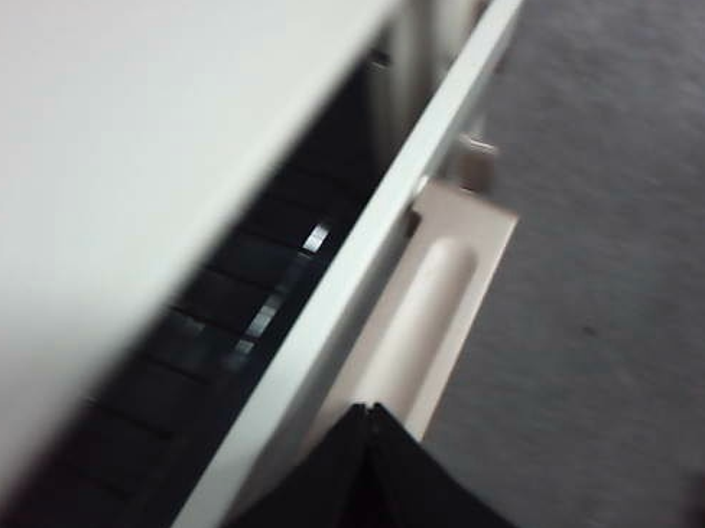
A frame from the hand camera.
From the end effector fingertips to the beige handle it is 35 millimeters.
